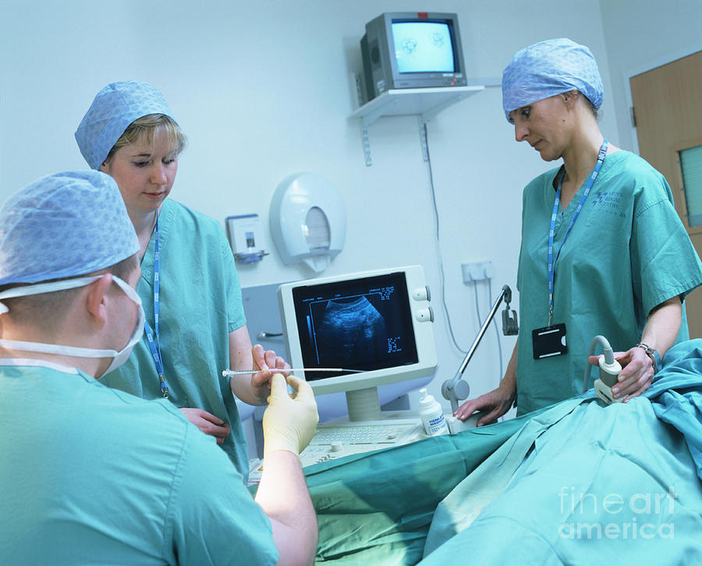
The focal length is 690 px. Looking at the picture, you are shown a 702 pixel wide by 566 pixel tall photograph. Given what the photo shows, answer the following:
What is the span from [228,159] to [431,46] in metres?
1.04

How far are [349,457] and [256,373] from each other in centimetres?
24

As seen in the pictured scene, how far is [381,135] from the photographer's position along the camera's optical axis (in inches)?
127

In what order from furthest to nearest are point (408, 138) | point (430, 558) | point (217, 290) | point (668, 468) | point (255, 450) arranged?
point (408, 138)
point (255, 450)
point (217, 290)
point (668, 468)
point (430, 558)

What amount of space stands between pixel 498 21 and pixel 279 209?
5.22 feet

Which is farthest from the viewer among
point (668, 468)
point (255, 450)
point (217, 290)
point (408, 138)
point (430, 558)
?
point (408, 138)

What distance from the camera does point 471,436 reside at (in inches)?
51.7

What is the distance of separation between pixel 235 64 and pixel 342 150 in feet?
1.96

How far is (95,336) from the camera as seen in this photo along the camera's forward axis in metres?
0.86

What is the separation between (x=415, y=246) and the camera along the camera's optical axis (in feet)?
10.7

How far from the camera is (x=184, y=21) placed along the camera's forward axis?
285 centimetres

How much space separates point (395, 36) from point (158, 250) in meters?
1.86

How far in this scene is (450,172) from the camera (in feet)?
11.0

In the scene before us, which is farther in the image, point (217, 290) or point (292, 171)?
point (292, 171)

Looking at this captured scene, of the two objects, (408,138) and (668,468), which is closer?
(668,468)

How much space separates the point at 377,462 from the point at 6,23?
2.25 metres

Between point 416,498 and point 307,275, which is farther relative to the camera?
point 307,275

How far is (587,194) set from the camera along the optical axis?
64.4 inches

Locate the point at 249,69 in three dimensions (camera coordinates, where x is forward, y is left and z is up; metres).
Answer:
(2.96, 0.44, 0.92)

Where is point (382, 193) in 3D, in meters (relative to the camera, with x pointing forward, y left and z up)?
(3.22, -0.15, 0.42)

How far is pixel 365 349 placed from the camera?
183cm

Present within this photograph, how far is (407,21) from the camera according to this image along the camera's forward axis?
298 cm

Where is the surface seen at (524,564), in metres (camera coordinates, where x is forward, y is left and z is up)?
(0.86, -0.22, -0.35)
